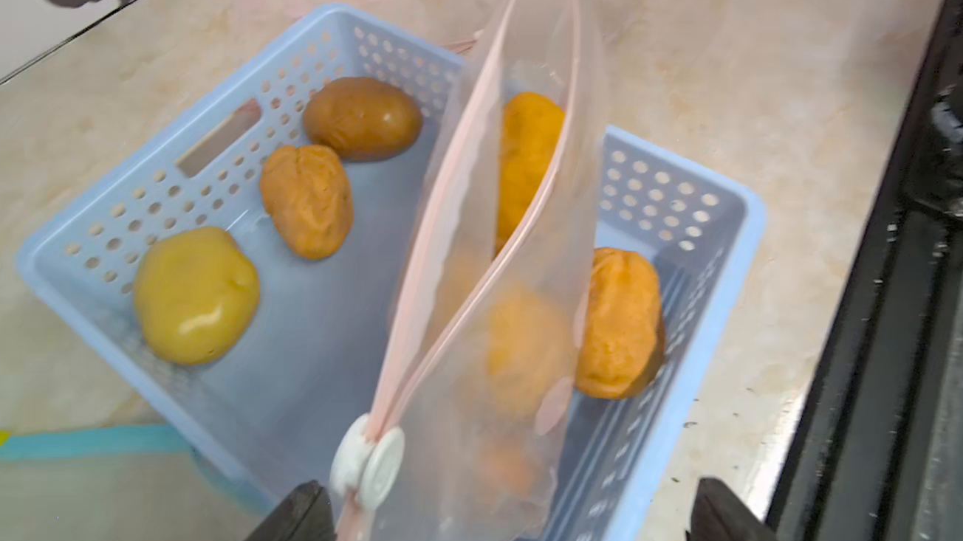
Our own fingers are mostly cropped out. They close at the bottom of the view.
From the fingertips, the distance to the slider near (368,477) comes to 1in.
